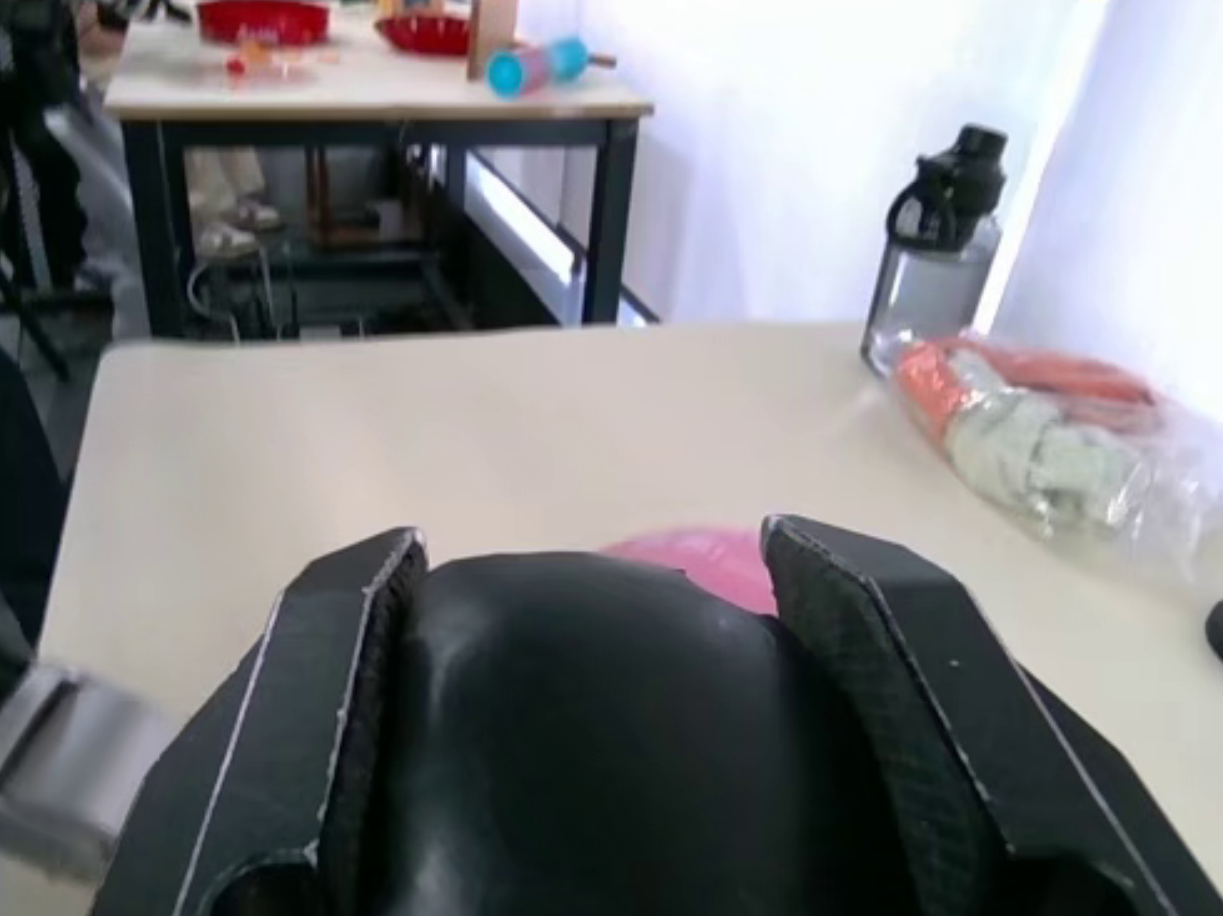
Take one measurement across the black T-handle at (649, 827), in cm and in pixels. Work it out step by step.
Real size ≈ 3.7 cm
Opposite edges: (373, 827), (894, 827)
Size in pixels = 894 - 373 = 521 px
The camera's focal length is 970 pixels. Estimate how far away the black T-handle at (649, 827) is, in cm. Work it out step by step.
Depth = focal length · real size / size in pixels = 970 · 3.7 / 521 = 6.9 cm
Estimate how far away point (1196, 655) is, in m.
0.54
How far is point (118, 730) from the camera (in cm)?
33.6
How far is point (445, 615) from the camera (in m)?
0.08
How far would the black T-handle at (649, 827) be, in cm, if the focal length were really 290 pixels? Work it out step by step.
Depth = focal length · real size / size in pixels = 290 · 3.7 / 521 = 2.1 cm
